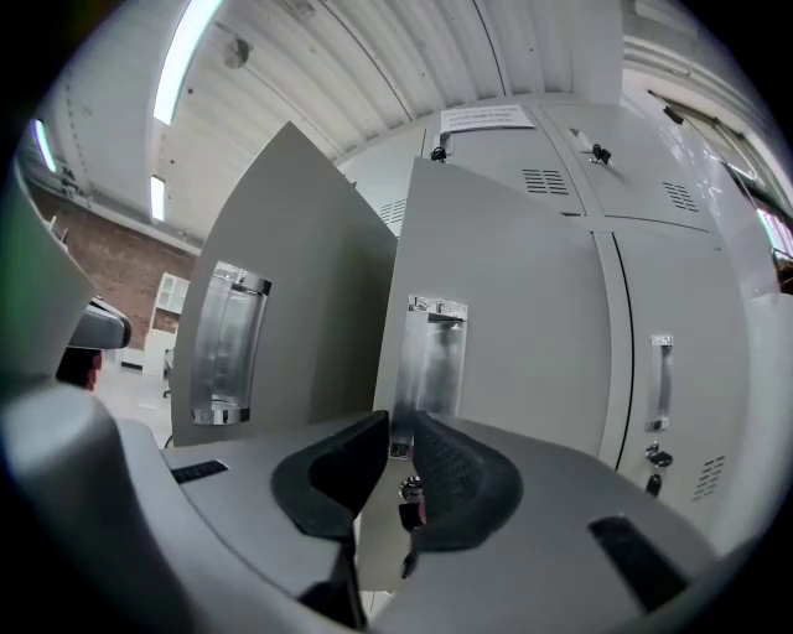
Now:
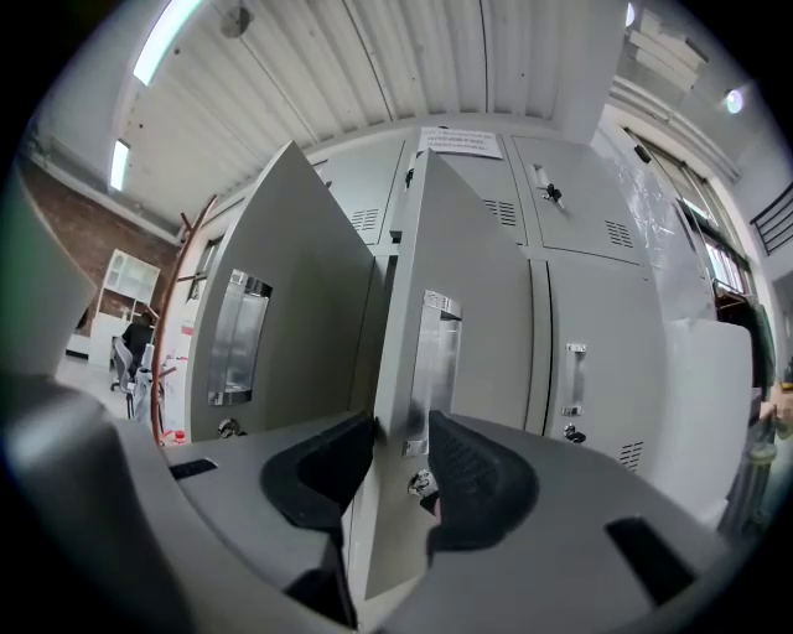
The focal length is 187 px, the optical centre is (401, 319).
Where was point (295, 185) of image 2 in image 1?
[293, 167]
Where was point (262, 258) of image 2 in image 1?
[252, 249]
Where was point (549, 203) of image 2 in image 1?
[598, 167]
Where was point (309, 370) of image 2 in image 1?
[327, 382]
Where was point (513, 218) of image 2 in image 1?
[563, 186]
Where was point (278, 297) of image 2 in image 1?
[278, 293]
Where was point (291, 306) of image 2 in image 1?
[298, 305]
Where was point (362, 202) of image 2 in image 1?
[388, 196]
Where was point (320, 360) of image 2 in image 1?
[342, 370]
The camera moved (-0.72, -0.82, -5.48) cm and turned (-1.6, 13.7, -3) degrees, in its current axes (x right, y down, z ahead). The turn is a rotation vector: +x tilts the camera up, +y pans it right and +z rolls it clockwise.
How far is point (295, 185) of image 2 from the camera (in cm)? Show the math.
In image 1: (293, 167)
Lens distortion: too large to triangulate
Depth by eye ≈ 15.4 cm
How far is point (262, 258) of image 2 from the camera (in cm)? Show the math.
In image 1: (252, 249)
Lens distortion: too large to triangulate
Depth by eye ≈ 13.8 cm
